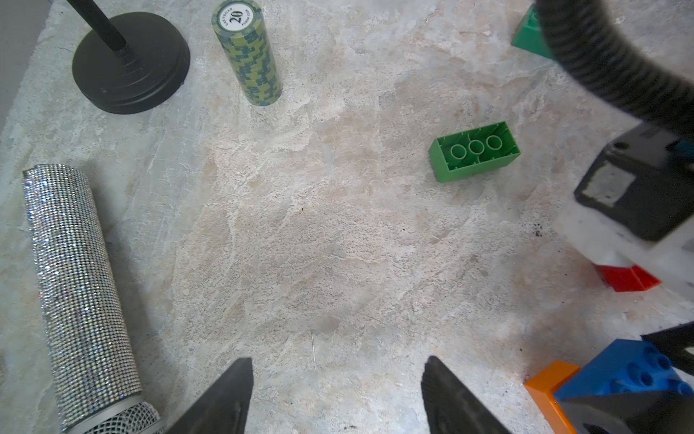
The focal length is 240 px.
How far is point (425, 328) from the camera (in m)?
0.184
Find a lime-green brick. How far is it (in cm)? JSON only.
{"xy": [468, 152], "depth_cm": 20.1}
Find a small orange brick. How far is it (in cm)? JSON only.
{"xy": [545, 383], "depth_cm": 16.1}
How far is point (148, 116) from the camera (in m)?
0.244
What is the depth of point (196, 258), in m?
0.203
